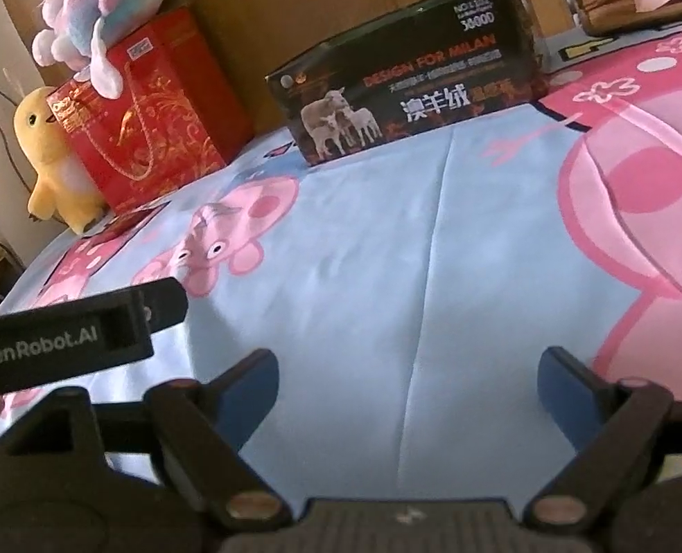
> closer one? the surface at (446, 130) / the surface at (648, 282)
surface at (648, 282)
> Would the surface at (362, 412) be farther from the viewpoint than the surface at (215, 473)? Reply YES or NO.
YES
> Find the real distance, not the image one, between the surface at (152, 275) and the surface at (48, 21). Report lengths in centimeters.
45.9
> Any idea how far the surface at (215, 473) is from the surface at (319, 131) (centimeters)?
36.0
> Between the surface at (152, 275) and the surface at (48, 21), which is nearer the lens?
surface at (152, 275)
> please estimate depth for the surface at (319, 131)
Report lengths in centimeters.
39.8
